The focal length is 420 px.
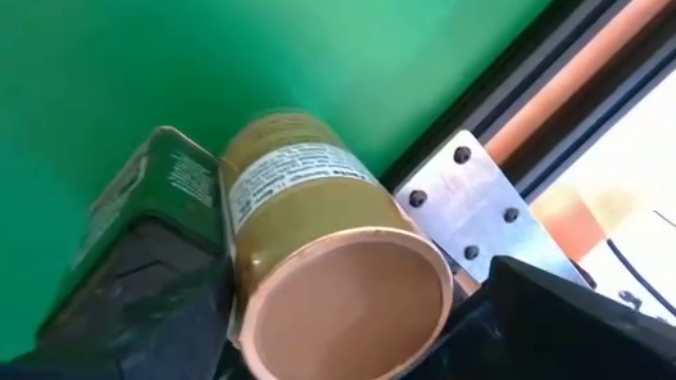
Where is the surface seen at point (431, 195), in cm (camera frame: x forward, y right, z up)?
(21.5, 4.8, -0.3)

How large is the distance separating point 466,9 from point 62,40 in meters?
0.173

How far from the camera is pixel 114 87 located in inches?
6.71

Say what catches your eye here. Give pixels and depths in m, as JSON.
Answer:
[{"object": "dark green tin", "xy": [145, 225], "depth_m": 0.114}, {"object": "tan-lidded jar", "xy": [336, 310], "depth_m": 0.104}, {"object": "black edge rail", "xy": [482, 116], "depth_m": 0.208}]

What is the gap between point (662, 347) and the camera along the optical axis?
0.062m

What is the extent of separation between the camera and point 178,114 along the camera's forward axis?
18.3cm

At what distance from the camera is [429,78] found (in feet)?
0.685

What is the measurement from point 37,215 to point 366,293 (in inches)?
6.43

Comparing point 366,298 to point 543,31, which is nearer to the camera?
point 366,298

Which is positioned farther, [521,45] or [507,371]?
[521,45]

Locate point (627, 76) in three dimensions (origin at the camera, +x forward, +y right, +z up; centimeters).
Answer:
(22.3, 15.2, 5.9)

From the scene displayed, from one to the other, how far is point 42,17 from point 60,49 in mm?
12

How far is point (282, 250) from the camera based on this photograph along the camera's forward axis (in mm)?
96

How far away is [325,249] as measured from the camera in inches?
3.76

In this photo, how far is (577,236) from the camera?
0.282 metres

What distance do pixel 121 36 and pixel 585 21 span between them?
0.208 meters

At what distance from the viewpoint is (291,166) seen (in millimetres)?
123

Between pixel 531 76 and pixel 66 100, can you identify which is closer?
pixel 66 100
